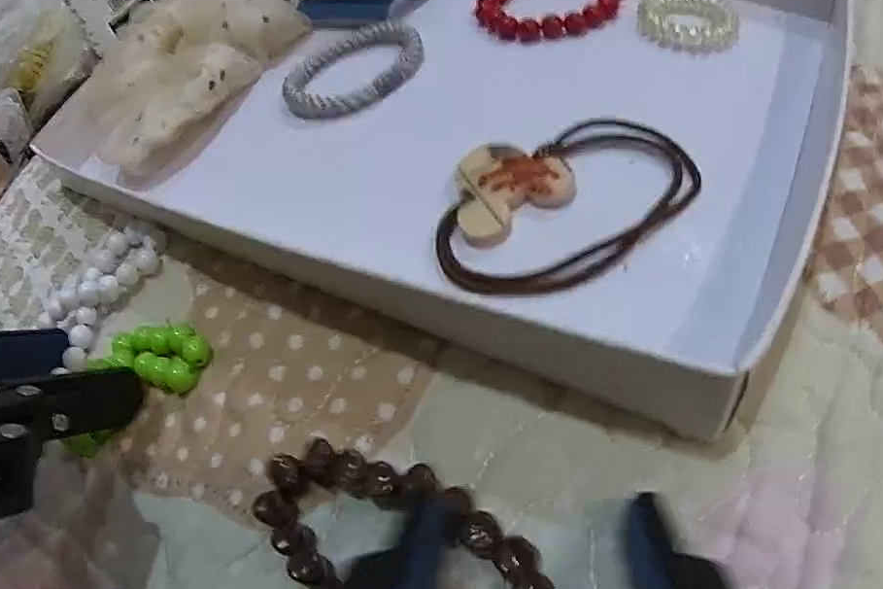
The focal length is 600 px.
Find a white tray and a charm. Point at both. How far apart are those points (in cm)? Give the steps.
White tray: at (340, 205), depth: about 18.5 cm
Charm: at (496, 179), depth: about 17.0 cm
Offset in the image plane: about 5.3 cm
Depth offset = 18.5 - 17.0 = 1.5 cm
Total distance = sqrt(offset in the image plane^2 + depth offset^2) = sqrt(5.3^2 + 1.5^2) = 5.5 cm
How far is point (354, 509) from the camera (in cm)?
13.7
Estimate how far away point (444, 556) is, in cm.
12.9
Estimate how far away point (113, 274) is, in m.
0.19
